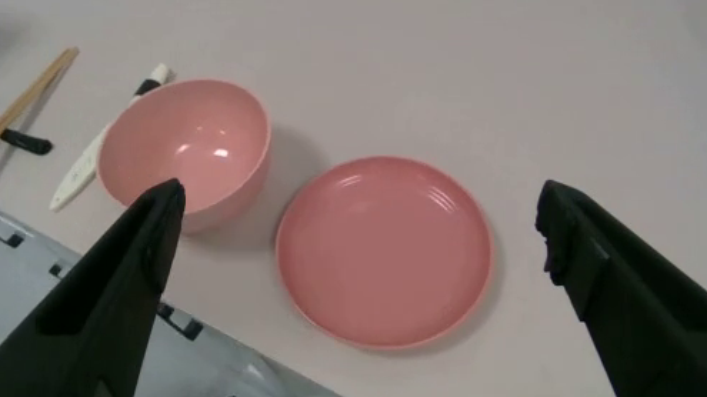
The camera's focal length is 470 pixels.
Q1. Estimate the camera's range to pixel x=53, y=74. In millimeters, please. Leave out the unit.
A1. 537

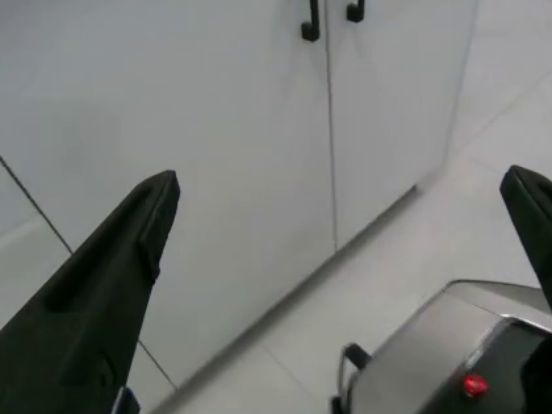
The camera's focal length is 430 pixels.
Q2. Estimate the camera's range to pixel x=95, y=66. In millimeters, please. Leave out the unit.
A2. 401

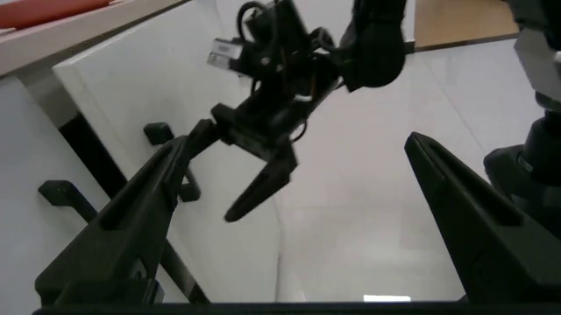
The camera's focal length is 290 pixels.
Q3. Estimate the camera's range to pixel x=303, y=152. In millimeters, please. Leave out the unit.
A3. 1239

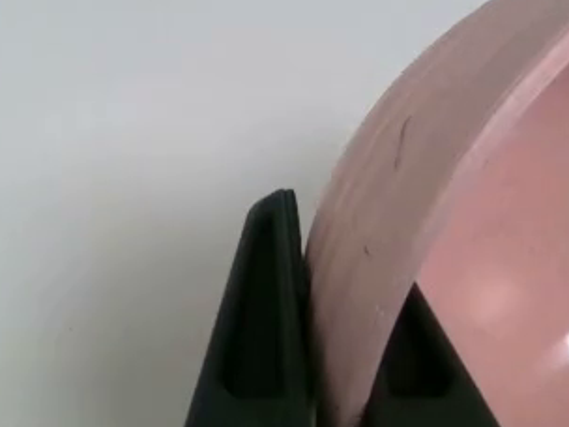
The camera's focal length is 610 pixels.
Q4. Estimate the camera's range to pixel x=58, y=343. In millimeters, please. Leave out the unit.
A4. 251

